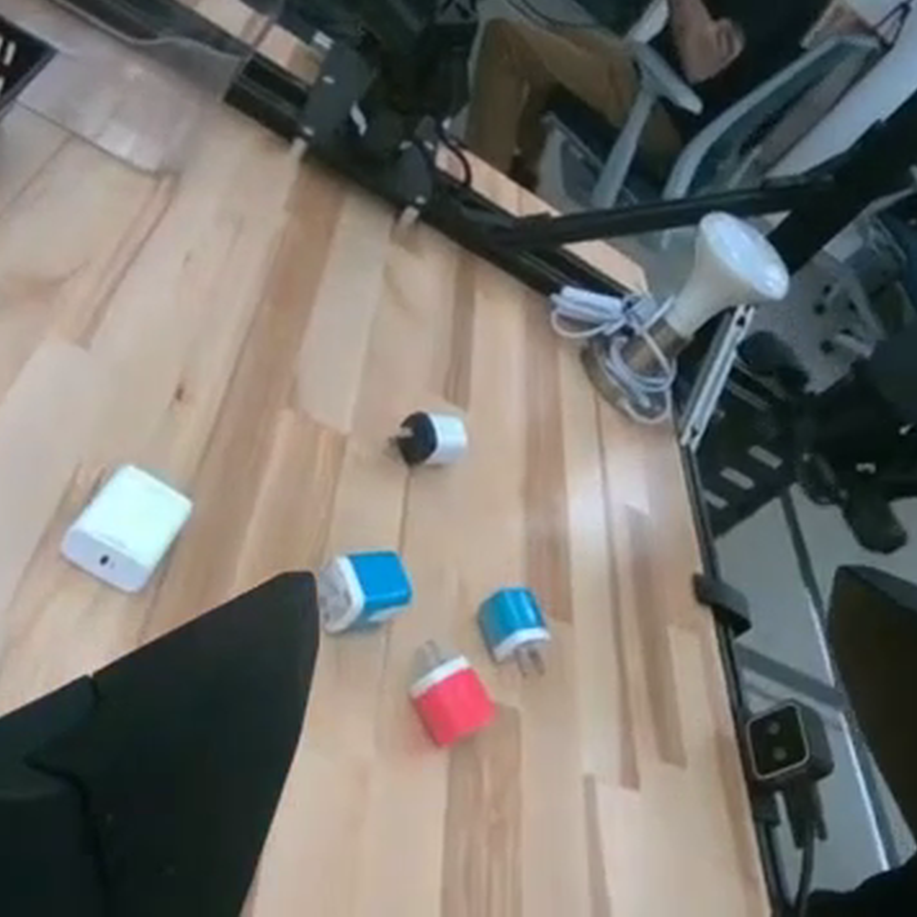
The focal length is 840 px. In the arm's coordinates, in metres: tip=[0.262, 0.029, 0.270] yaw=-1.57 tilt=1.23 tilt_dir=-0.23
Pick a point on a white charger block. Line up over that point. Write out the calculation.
White charger block: at (119, 539)
Spot straight below the gripper: below the picture
Gap right in the picture ≈ -0.053 m
Gap up in the picture ≈ 0.177 m
Picture right, in the arm's axes = (cos(yaw), sin(yaw)) = (cos(-1.57), sin(-1.57)) = (0.001, -1.000)
Picture up, in the arm's axes = (-sin(yaw), cos(yaw)) = (1.000, 0.001)
Move = gap right × picture right + gap up × picture up = -0.053 × (0.001, -1.000) + 0.177 × (1.000, 0.001) = (0.177, 0.053) m
Goal = tip + move = (0.262, 0.029) + (0.177, 0.053) = (0.439, 0.082) m
Length of the move = √(0.177² + 0.053²) = 0.185 m
Lined up before moving (within 0.02 m)? 0.185 ≥ 0.02, so no
